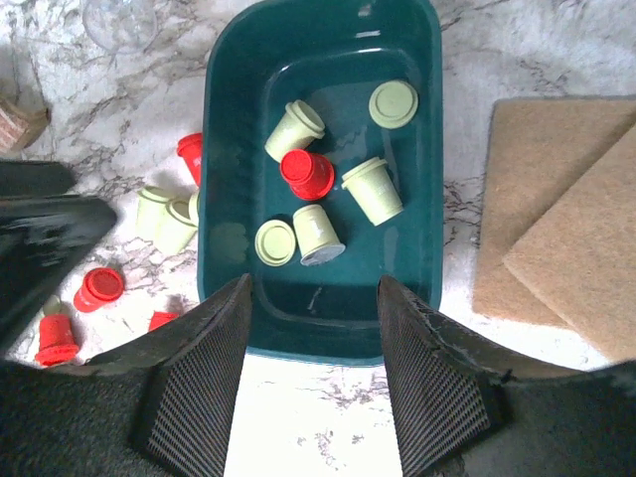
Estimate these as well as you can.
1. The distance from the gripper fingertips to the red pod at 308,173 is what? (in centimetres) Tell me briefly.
My estimate: 14.1 centimeters.
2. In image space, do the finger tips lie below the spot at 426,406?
No.
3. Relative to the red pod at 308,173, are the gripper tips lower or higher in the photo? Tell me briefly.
In the photo, the gripper tips appear lower than the red pod at 308,173.
